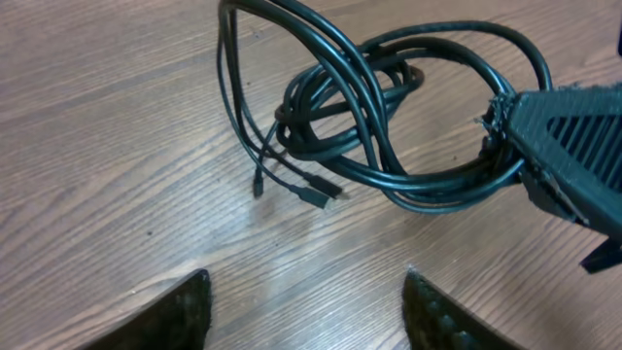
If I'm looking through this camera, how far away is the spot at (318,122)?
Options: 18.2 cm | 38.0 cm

38.0 cm

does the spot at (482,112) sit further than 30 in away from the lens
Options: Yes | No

No

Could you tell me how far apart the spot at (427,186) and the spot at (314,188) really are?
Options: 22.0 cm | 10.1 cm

22.0 cm

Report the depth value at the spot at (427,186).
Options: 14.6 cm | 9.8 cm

14.6 cm

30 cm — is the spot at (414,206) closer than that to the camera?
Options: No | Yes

Yes

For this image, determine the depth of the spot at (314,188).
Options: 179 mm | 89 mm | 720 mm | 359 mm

359 mm

